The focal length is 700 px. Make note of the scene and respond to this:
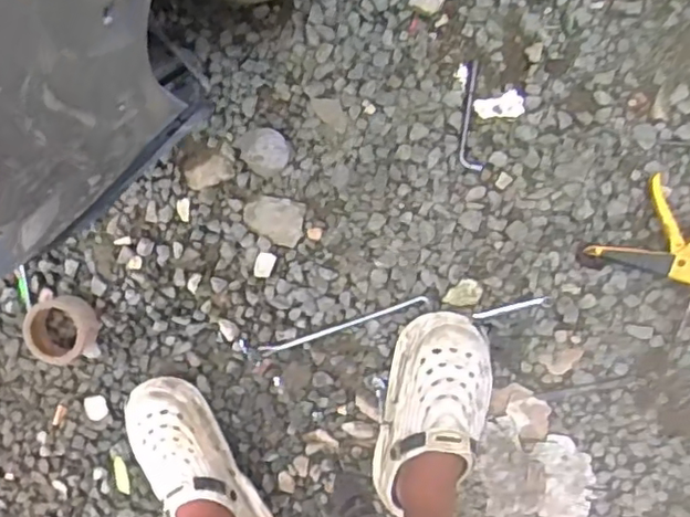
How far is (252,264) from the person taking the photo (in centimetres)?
98.0

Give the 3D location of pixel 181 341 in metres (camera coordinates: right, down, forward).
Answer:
(-0.239, 0.122, 1.009)

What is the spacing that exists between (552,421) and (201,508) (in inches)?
19.30

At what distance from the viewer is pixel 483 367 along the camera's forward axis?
3.034ft

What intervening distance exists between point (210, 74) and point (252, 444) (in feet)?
1.76

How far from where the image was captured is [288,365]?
3.282 feet

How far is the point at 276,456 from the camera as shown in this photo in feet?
3.36

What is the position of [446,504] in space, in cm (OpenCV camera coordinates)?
(12.1, 29.6, 84.7)

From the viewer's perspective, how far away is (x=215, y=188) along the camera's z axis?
974mm

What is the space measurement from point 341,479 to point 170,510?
9.72 inches

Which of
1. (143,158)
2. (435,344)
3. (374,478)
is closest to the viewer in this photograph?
(143,158)

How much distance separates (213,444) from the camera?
980 millimetres

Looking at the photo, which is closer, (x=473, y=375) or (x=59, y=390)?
(x=473, y=375)

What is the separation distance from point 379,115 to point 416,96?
0.05 m

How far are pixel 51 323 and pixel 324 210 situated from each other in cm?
44.1

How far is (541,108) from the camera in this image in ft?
3.02

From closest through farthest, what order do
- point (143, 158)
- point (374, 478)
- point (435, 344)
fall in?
point (143, 158) → point (435, 344) → point (374, 478)

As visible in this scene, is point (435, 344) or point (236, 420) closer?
point (435, 344)

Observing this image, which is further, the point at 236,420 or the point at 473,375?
the point at 236,420

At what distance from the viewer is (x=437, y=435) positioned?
34.93 inches

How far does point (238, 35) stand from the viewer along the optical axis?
94.3 centimetres

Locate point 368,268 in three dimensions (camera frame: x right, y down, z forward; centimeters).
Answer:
(3.2, 1.5, 96.8)

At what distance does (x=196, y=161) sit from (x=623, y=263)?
58.8 centimetres
